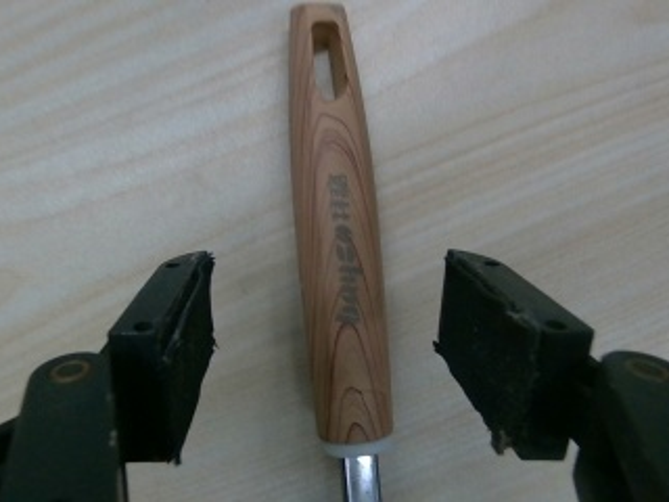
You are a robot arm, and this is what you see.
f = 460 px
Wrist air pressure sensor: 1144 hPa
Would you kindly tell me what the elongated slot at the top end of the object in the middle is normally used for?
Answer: Hanging the utensil up
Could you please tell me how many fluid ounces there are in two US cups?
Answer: There are 16 US fluid ounces in two US cups.
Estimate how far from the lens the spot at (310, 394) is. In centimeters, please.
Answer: 15.3
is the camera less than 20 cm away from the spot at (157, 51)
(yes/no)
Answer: Yes.
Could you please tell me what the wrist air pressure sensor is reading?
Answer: 1144 hPa
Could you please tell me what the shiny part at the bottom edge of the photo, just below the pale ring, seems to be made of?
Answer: It seems to be made of polished metal.
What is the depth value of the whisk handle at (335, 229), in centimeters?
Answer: 14.0
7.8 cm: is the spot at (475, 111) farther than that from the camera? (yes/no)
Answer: Yes.
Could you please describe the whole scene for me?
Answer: A brown, wood-grained utensil handle with faded dark lettering lies on a pale surface with a light wood grain. Two black gripper fingers reach in from the left and right, one on each side of the handle. Only a short piece of the utensil's shiny shaft is visible at the bottom edge.
